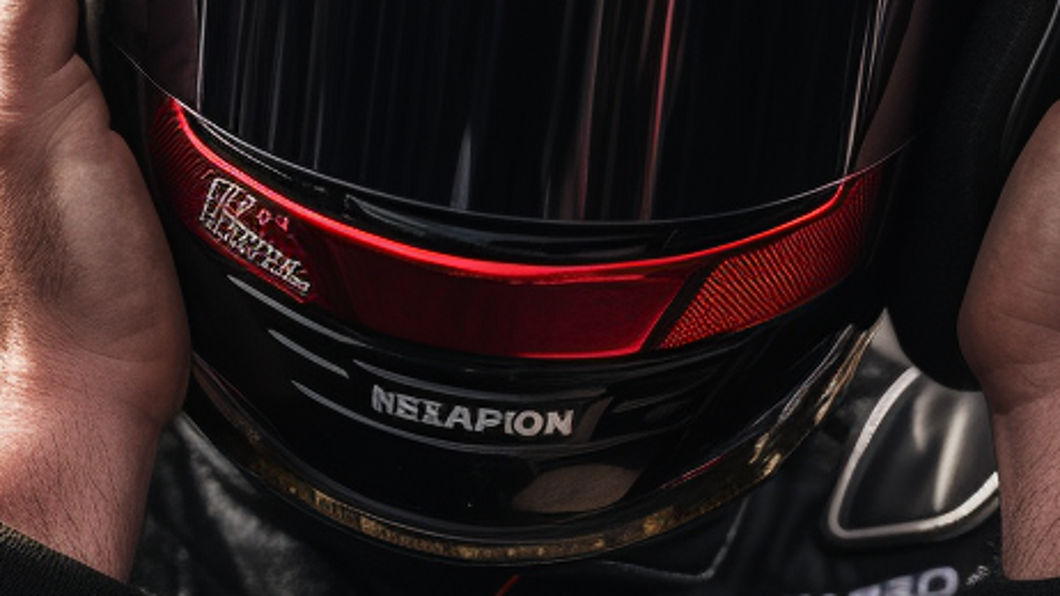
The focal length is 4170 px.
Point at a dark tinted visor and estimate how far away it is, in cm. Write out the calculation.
Pixel: (521, 49)
Endpoints: (106, 8), (916, 90)
Span in the image = √((916 - 106)² + (90 - 8)²) = 814 px
Actual span ≈ 23.5 cm
Distance from the camera = focal length · actual span / span in the image = 4170 · 23.5 / 814 = 120.4 cm
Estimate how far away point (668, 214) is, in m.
1.207
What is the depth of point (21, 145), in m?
1.228
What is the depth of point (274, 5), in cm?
121.5
